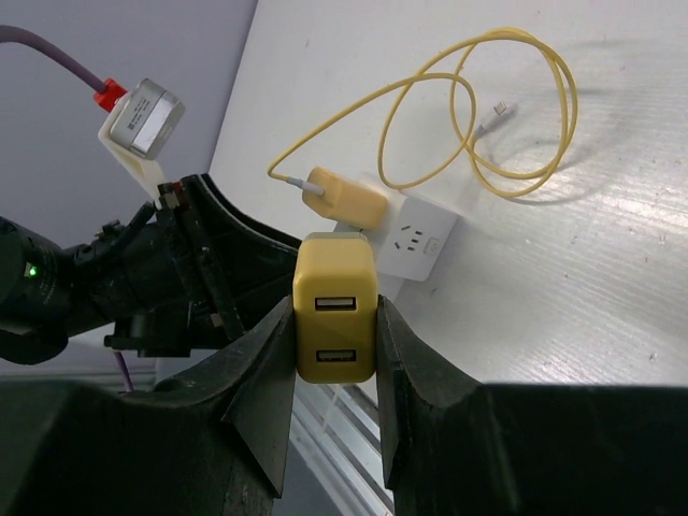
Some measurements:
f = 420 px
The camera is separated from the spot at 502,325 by 27.8 centimetres.
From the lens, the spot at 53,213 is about 64.0 centimetres away.
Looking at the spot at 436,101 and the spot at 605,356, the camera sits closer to the spot at 605,356.
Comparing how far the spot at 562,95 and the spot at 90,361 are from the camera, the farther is the spot at 90,361.
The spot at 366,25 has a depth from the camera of 44.8 centimetres.
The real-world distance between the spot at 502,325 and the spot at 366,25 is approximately 34.9 centimetres.
